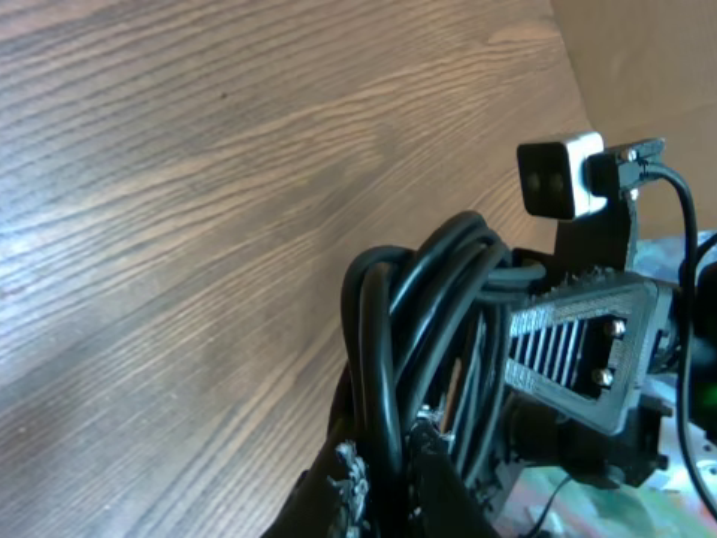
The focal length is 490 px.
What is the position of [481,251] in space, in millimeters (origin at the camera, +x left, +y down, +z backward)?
(-31, -4, -122)

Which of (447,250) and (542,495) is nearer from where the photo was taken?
(447,250)

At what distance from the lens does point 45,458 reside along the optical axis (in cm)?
27.3

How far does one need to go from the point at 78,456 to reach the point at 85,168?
0.549 feet

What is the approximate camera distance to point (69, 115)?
300 millimetres

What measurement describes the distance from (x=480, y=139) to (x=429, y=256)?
51.9 cm

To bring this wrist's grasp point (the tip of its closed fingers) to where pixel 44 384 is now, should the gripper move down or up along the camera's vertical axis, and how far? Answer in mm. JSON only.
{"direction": "down", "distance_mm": 29}

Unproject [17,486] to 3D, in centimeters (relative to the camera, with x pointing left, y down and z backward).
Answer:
(17.7, 11.3, -26.4)

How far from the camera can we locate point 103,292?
301 millimetres

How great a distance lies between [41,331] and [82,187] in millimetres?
86

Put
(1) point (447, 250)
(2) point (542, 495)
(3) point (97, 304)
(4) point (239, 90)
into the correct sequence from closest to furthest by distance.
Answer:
(1) point (447, 250), (3) point (97, 304), (4) point (239, 90), (2) point (542, 495)

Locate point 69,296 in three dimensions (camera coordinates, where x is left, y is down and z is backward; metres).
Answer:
(0.165, 0.016, -0.289)

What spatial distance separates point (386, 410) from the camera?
0.087 metres

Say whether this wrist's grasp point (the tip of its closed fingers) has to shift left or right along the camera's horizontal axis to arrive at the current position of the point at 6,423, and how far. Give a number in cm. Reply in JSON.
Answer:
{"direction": "left", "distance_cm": 18.8}

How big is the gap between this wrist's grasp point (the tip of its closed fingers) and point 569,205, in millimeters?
176

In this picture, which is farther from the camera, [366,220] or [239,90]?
[366,220]

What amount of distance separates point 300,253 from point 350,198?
76 millimetres

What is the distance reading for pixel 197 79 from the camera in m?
0.356

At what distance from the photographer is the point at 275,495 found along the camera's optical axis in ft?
1.170

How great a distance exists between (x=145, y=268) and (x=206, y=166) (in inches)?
3.35

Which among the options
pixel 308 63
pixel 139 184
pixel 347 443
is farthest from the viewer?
pixel 308 63

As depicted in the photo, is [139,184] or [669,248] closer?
[139,184]

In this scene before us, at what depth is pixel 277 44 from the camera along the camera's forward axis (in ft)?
1.331

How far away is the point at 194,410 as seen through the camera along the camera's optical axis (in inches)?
12.89

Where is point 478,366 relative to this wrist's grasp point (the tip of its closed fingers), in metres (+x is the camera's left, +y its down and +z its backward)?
(-0.030, -0.004, -0.049)

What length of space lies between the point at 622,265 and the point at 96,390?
0.967ft

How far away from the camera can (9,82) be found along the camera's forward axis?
0.929ft
